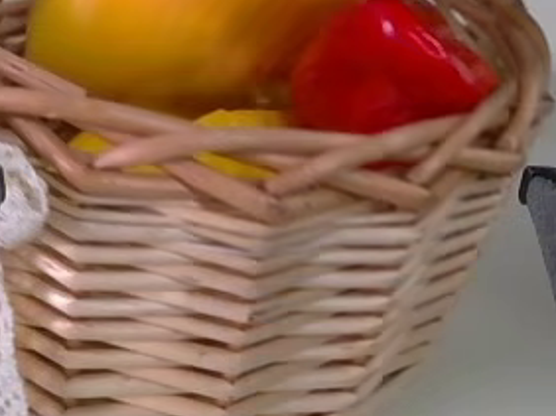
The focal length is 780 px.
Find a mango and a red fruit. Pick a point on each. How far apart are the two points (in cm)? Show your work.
Mango: pixel (192, 14), depth ≈ 21.2 cm
Red fruit: pixel (387, 68), depth ≈ 19.6 cm
Gap across the image ≈ 5.2 cm
Depth gap = 21.2 − 19.6 = 1.6 cm
Straight-line distance = √(gap across the image² + depth gap²) = √(5.2² + 1.6²) = 5.4 cm
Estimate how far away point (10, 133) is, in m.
0.146
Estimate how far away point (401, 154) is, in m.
0.151
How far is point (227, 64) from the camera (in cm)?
22.0
